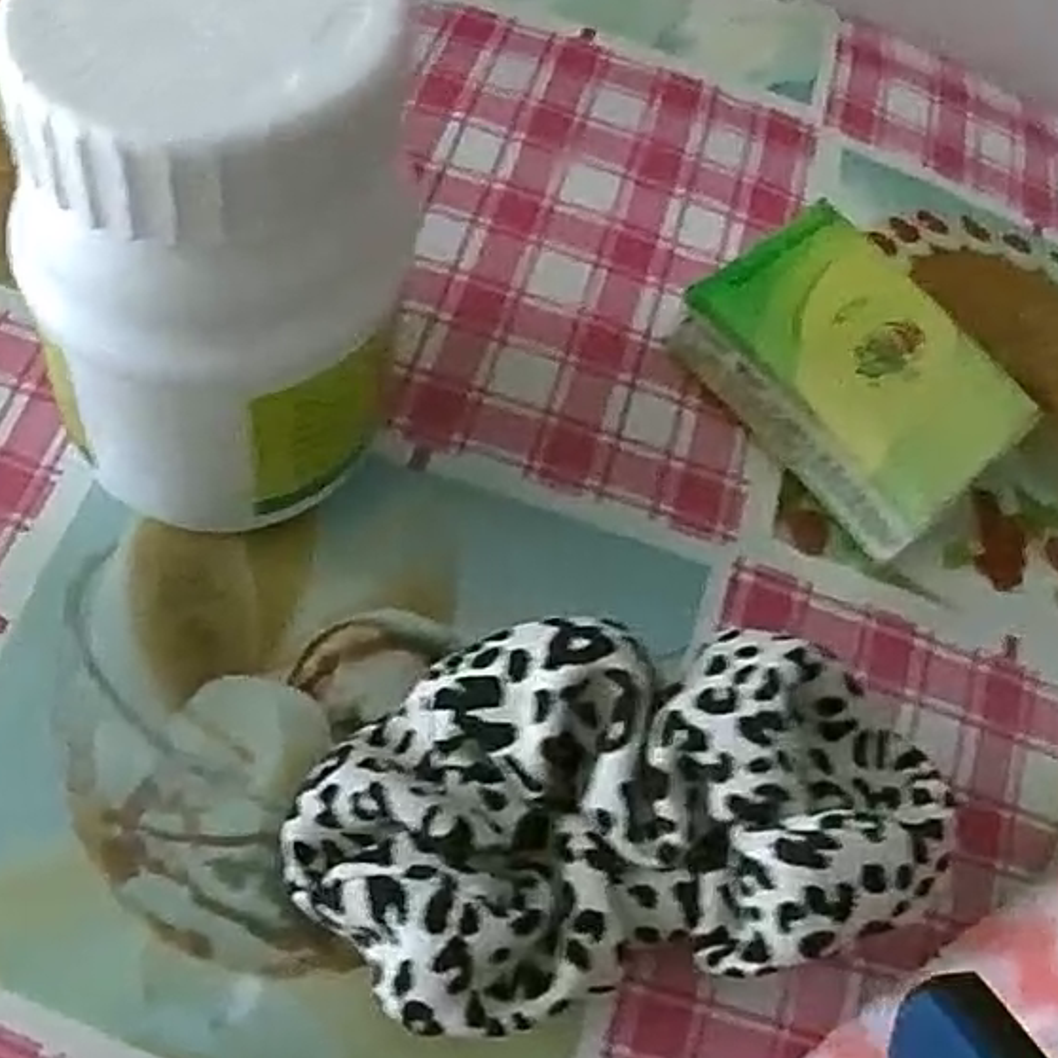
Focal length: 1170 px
The nearer to the camera, of the leopard-print scrunchie at (543,816) and the white bottle at (205,54), is the white bottle.
The longest measurement of the leopard-print scrunchie at (543,816) is around 95mm.
The leopard-print scrunchie at (543,816) has a width of 51mm.
